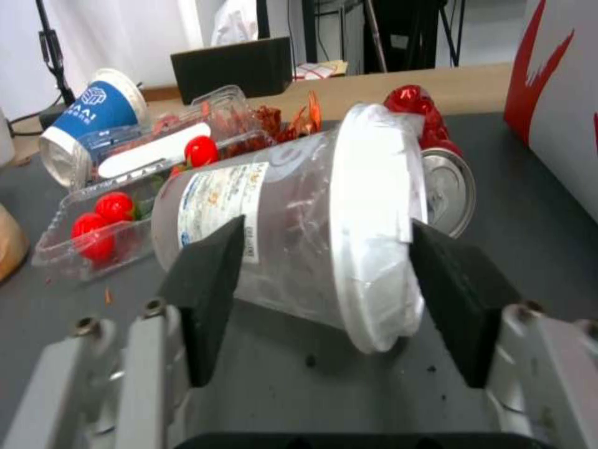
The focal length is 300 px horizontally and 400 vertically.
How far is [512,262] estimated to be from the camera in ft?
0.618

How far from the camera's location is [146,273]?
0.238 meters

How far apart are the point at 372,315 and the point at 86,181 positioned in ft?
1.173

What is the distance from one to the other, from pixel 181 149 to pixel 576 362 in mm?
369

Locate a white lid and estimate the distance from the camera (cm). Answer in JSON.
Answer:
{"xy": [372, 231], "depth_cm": 11.0}

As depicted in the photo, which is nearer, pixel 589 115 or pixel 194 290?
pixel 194 290

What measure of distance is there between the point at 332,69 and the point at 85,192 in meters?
1.024

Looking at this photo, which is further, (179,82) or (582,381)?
(179,82)

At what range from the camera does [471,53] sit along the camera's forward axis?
224.6cm

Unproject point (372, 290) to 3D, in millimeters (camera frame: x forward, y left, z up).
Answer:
(112, -27, -18)

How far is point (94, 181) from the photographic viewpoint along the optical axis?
34.0cm

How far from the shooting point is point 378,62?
2485 mm

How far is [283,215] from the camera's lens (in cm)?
12.9

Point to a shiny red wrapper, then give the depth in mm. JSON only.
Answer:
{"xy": [412, 101], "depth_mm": 267}

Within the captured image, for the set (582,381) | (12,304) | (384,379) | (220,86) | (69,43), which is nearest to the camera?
(582,381)

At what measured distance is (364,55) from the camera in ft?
8.246

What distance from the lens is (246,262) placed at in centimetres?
14.7

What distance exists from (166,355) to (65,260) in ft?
0.683

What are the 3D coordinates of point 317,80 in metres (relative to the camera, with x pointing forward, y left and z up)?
(0.638, -0.037, 0.231)
